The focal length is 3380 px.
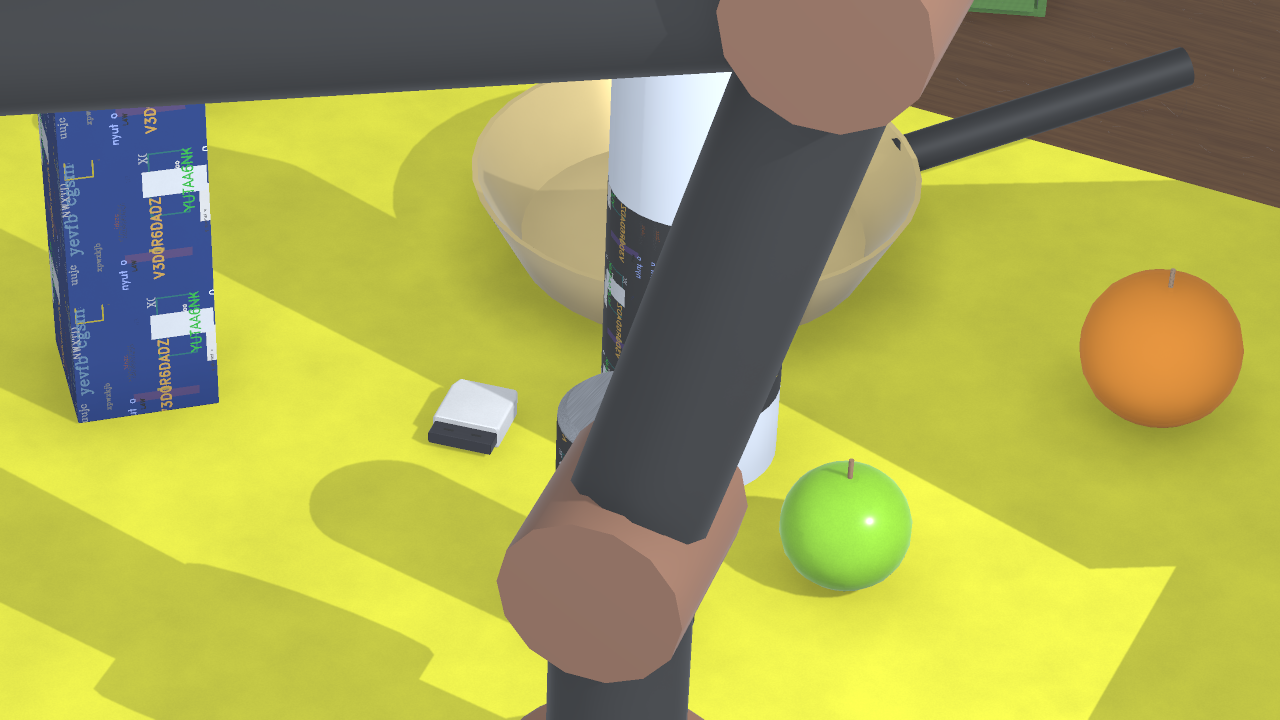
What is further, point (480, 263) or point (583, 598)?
point (480, 263)

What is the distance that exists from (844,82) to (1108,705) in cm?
46.8

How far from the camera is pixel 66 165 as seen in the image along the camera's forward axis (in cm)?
158.6

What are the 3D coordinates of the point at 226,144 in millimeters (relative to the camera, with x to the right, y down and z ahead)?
(-231, -120, 1888)

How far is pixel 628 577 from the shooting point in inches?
51.91

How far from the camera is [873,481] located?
156.6 centimetres

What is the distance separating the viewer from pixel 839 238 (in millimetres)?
1826

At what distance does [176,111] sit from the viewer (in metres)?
1.587

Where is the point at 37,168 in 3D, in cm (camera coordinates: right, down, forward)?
(-33.2, -10.5, 186.2)

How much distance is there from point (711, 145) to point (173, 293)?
1.611 feet

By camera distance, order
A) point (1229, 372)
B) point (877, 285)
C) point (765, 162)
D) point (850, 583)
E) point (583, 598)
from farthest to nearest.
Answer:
point (877, 285), point (1229, 372), point (850, 583), point (583, 598), point (765, 162)

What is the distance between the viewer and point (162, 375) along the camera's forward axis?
1671mm

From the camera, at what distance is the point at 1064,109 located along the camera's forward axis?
6.052 feet

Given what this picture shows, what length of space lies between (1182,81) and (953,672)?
0.459m

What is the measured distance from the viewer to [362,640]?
154.8 cm

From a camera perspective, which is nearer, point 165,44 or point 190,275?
point 165,44

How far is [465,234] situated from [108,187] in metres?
0.274
